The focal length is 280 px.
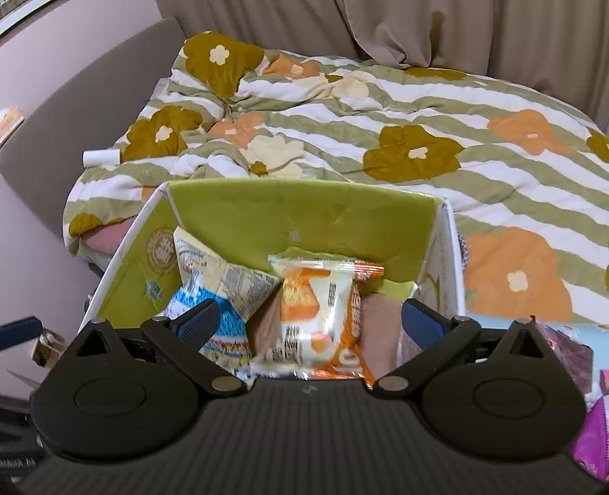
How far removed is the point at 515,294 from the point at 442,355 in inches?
18.45

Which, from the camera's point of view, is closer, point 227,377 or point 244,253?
point 227,377

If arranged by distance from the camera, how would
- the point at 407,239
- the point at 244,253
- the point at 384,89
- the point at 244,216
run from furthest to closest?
the point at 384,89
the point at 244,253
the point at 244,216
the point at 407,239

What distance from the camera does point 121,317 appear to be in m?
0.195

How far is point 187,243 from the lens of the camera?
9.41 inches

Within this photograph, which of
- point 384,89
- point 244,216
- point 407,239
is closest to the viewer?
point 407,239

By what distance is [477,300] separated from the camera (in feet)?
1.343

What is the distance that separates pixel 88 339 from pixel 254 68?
1005mm

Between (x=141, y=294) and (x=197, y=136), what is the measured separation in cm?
67.3

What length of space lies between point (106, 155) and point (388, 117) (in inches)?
33.56

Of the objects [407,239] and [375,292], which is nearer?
[407,239]

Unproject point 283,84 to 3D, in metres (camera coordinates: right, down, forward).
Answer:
(-0.079, -0.488, 0.820)

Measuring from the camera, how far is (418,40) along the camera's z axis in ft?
2.706

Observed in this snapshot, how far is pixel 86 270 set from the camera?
925 millimetres

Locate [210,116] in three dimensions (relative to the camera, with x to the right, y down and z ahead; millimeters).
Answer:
(-326, -402, 851)

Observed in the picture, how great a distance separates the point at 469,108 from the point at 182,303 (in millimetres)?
865

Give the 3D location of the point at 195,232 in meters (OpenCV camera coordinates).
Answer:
(-0.111, -0.003, 0.264)

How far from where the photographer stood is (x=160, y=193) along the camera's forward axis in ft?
0.760

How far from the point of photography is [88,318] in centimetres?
16.1

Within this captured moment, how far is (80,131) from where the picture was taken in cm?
72.2

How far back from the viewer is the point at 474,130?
0.631m

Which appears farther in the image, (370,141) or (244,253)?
(370,141)

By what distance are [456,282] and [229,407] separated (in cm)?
13.6
